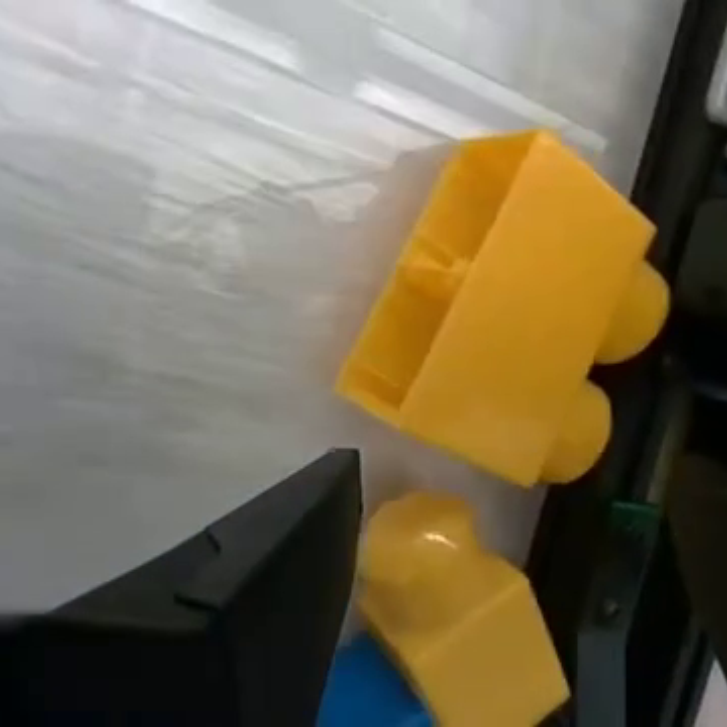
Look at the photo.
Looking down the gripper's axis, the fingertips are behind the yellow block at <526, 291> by 0.037 m.
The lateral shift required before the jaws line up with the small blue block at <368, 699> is 0.031 m left.
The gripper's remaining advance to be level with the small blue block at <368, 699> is 0.014 m.
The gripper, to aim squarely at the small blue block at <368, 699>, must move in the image down.
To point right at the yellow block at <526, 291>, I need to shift 0.003 m right and 0.022 m up.
